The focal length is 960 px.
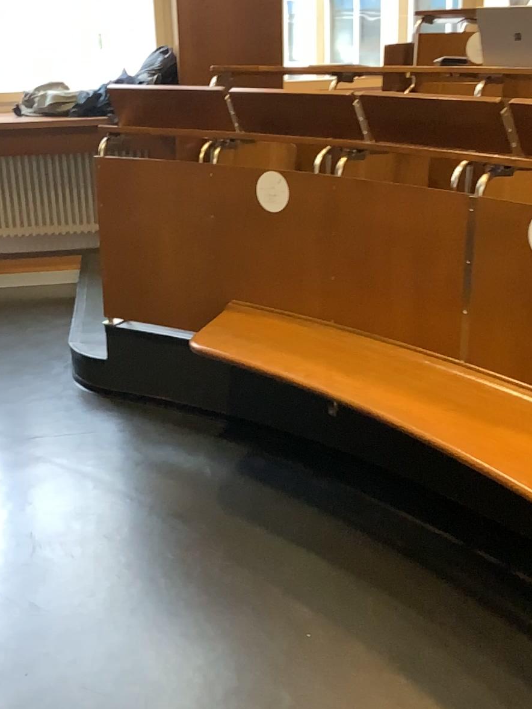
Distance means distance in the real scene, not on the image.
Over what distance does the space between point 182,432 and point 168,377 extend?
12.4 inches

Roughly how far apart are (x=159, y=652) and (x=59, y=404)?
1714 mm

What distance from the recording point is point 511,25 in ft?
11.4

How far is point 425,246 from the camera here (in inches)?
114

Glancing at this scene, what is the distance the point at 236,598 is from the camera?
8.58 ft

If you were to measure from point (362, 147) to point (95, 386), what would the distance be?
1603 millimetres

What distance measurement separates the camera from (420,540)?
2.86 m

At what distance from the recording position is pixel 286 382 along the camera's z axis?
3.19 metres

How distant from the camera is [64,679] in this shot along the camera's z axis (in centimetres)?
231

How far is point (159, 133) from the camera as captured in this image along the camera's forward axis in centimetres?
363

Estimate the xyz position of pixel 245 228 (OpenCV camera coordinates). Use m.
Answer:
(-0.07, -0.45, 3.41)

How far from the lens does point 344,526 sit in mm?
2948

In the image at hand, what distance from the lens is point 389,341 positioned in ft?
10.1

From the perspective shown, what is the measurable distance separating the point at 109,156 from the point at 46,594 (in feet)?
5.91

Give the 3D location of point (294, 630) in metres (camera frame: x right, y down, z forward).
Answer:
(0.07, 0.70, 2.48)

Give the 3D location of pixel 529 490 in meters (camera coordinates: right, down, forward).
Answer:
(0.58, 0.30, 2.16)

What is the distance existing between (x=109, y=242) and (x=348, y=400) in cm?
150

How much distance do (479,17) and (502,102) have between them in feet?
3.07
